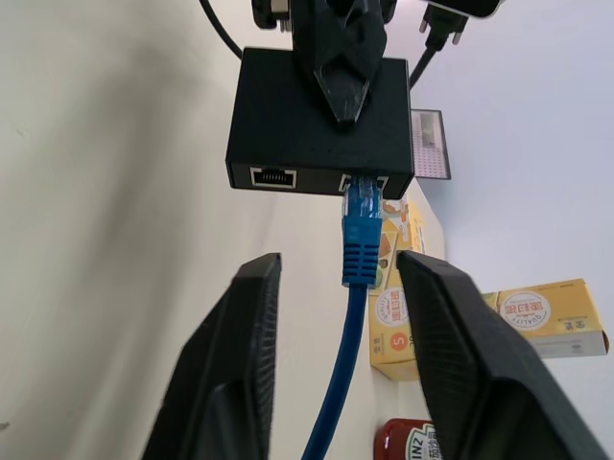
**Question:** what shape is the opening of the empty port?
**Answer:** it's roughly rectangular.

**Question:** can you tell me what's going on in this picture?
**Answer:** a blue network cable is plugged into a black box with ports, with black gripper fingers on either side of the cable and some yellow packages off to the right.

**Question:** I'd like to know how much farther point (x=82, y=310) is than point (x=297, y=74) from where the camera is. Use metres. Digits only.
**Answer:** 0.027

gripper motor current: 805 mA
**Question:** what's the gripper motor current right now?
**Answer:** the gripper motor current is 805 mA.

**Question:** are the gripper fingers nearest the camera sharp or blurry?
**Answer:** a bit blurry

